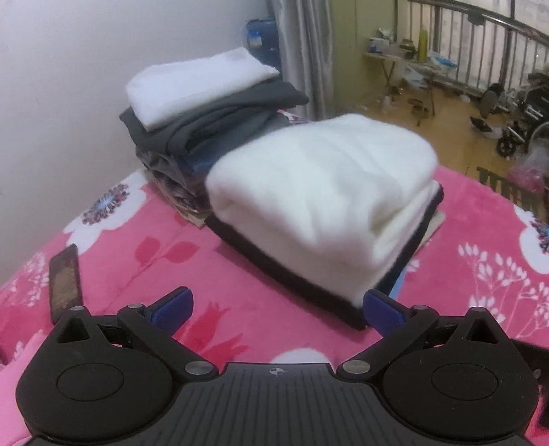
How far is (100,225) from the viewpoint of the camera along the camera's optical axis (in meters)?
0.422

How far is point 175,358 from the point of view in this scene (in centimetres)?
6.4

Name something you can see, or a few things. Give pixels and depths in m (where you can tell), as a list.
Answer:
- dark phone (65, 282): 0.334 m
- pink flowered blanket (191, 264): 0.352 m
- white wall (64, 65)
- thick cream garment (323, 204): 0.206 m

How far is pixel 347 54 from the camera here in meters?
1.362

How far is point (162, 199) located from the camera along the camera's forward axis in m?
0.453

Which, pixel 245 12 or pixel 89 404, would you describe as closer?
pixel 89 404

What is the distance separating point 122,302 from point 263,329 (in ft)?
0.661

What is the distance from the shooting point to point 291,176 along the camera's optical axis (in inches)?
9.41

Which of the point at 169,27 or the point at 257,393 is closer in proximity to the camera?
the point at 257,393

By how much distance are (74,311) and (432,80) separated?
9.813 ft

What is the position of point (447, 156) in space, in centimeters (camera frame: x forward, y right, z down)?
(128.0, 99.5, -38.9)

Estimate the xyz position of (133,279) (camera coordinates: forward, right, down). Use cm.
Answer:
(34.1, -20.3, 8.0)

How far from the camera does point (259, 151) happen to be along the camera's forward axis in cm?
27.3

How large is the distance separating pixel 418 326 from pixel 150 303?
324 mm

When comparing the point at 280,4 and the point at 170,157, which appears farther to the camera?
the point at 280,4

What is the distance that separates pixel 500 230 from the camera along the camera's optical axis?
1.052 feet

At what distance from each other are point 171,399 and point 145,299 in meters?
0.313

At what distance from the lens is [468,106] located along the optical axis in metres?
1.824
